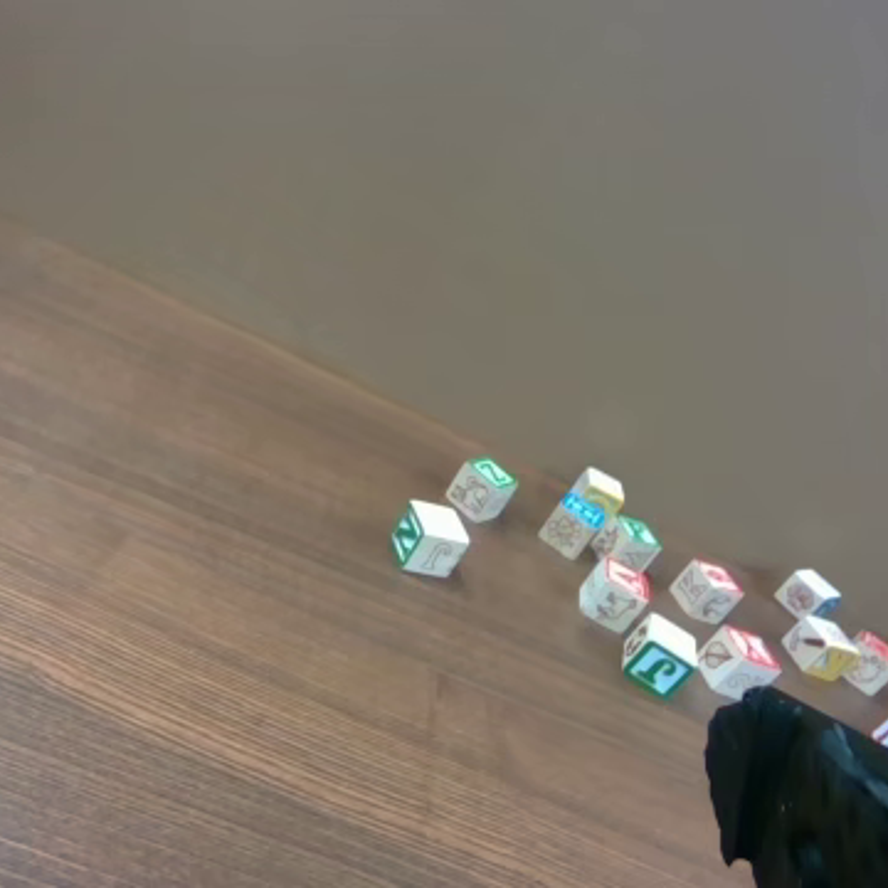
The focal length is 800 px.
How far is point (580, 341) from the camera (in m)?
0.601
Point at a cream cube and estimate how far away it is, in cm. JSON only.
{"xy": [738, 667], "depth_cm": 48.0}
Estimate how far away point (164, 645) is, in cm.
32.8
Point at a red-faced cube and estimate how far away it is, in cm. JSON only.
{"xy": [706, 590], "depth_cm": 54.8}
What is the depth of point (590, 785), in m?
0.369
